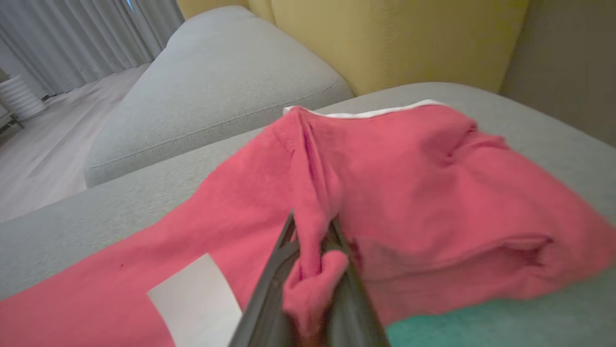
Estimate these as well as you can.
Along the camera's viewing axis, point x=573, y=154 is 180 mm out.
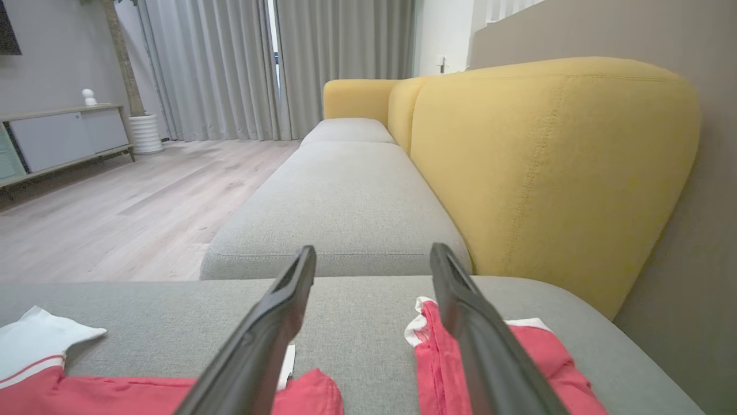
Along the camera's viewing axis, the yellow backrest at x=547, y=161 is 445 mm out.
